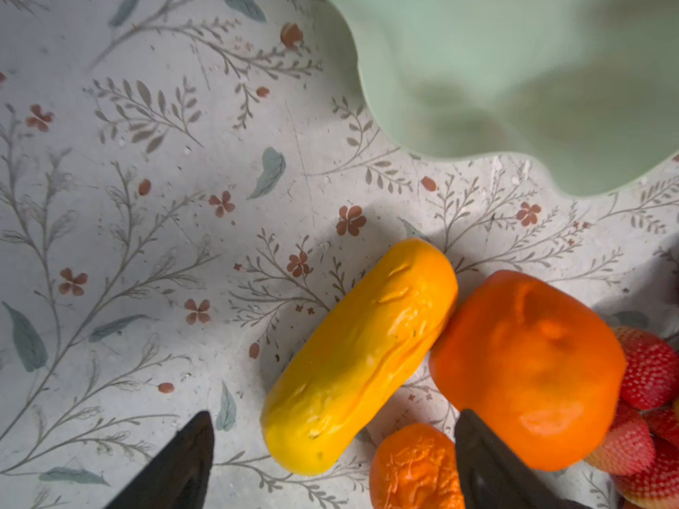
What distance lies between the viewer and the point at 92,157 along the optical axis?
0.15 m

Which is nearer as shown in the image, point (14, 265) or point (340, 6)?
point (340, 6)

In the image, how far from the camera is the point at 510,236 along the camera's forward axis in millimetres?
183

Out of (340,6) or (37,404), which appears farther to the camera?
(37,404)

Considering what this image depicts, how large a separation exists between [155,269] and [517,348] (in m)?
0.17

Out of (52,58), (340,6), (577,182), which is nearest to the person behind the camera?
(340,6)

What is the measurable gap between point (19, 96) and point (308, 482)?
239 mm

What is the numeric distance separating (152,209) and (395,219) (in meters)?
0.13

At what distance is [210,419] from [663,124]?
0.640ft

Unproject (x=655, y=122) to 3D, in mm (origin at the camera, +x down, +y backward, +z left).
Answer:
(-50, -127, -127)

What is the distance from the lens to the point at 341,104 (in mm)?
164

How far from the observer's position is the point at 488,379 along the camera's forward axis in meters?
0.13

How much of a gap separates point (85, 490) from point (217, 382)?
87 millimetres

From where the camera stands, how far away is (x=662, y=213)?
0.637ft

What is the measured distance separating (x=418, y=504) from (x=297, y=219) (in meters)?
0.14

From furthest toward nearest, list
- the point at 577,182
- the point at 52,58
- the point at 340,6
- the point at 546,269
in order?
the point at 546,269 → the point at 52,58 → the point at 577,182 → the point at 340,6

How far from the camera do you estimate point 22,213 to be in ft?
0.49

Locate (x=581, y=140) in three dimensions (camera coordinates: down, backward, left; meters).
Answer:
(-0.046, -0.133, -0.103)

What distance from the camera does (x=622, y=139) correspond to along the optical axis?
127 millimetres

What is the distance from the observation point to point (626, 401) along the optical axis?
17.2cm

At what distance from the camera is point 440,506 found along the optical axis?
0.14 metres

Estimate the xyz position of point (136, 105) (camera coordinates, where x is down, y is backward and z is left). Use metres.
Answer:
(-0.069, -0.151, 0.101)

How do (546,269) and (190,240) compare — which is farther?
(546,269)
